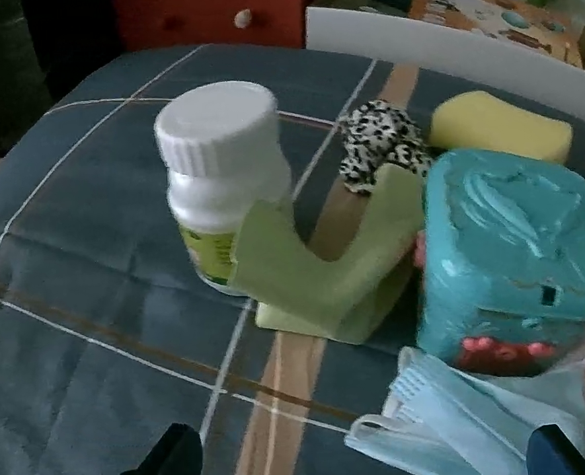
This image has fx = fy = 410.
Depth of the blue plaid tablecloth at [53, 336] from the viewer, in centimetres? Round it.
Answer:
20 cm
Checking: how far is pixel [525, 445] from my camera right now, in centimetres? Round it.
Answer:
10 cm
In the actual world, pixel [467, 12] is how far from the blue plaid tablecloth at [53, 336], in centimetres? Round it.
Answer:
56 cm
